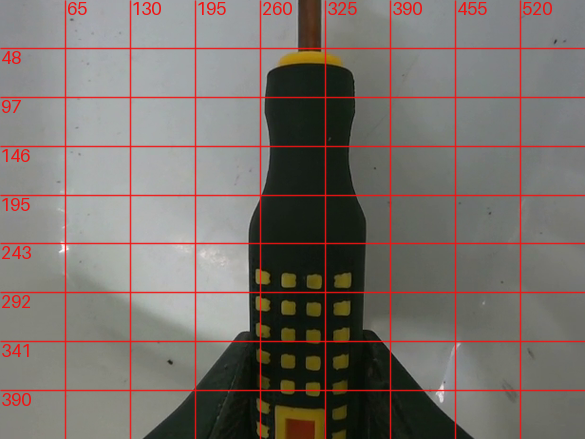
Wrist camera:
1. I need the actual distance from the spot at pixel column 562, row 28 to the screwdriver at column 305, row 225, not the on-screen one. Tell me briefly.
Roughly 70 mm in a straight line.
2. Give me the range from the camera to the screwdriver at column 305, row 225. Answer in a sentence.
That's 70 mm.
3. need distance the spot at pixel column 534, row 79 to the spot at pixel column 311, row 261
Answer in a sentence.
It comes to 66 mm.
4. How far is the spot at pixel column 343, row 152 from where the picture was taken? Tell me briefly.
Around 74 mm.
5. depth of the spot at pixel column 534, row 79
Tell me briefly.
About 82 mm from the camera.
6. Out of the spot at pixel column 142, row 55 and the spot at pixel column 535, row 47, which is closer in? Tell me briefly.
The spot at pixel column 535, row 47.
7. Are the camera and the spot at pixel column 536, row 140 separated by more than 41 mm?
yes
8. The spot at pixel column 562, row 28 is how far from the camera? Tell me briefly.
About 78 mm from the camera.
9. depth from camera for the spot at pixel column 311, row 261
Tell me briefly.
Close to 69 mm.
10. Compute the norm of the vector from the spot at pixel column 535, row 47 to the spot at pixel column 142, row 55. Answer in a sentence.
I get 98 mm.
